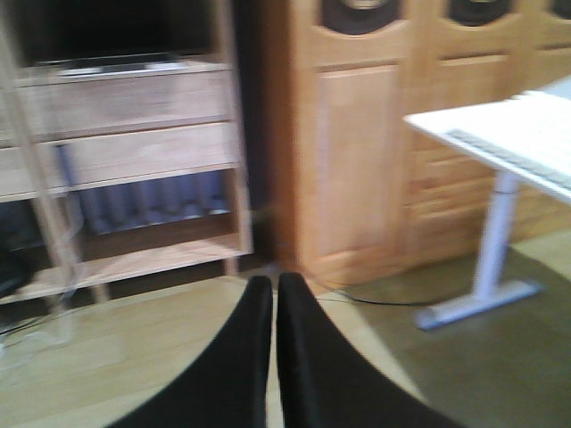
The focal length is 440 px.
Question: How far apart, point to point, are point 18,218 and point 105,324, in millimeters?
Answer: 461 millimeters.

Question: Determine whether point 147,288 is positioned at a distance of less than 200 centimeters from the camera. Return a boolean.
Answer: True

